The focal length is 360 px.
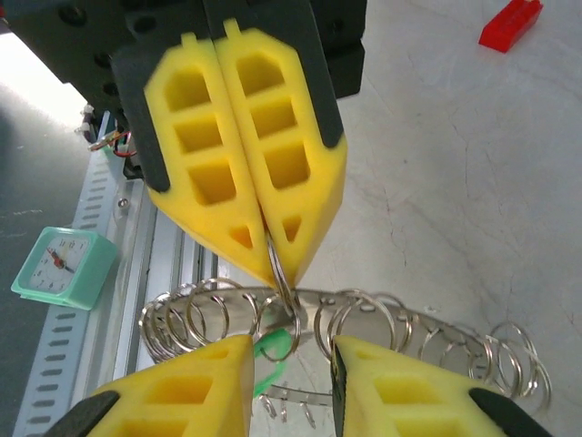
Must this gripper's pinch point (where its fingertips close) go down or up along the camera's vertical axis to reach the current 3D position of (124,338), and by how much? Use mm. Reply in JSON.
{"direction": "down", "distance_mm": 60}

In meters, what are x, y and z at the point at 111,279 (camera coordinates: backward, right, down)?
(-0.311, -0.154, 0.053)

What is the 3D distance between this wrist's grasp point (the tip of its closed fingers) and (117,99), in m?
0.100

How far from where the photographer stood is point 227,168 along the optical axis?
9.0cm

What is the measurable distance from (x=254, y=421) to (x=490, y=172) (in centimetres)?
27.7

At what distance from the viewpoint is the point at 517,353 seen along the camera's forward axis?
23.8 cm

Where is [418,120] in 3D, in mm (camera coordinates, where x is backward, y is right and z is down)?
(-349, 130, -97)

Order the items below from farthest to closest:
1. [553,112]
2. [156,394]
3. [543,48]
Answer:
[543,48] → [553,112] → [156,394]

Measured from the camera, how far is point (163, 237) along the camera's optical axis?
327mm

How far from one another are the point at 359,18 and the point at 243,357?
11.3 centimetres

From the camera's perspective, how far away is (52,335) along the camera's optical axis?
0.295 meters

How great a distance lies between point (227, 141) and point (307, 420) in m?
0.217

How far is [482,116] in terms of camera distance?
34.1 centimetres

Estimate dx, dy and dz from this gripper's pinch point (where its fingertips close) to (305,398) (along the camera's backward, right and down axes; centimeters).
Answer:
(-15.2, 1.1, 8.8)

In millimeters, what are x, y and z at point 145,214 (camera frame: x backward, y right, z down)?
(-342, -136, -5)

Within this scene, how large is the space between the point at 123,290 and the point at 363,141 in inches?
10.16

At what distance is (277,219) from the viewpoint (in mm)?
87

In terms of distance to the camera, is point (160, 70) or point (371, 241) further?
point (371, 241)

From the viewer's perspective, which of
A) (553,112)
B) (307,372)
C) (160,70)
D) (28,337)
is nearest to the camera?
(160,70)

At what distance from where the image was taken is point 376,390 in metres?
0.065

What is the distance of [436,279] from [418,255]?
0.88 inches

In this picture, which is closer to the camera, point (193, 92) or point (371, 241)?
point (193, 92)

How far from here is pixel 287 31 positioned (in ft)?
0.291

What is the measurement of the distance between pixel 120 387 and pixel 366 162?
0.986 ft

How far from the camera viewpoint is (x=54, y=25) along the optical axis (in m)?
0.094

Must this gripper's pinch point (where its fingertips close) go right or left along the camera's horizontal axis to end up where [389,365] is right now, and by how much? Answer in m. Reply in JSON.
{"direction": "right", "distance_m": 0.020}

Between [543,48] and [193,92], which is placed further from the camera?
[543,48]
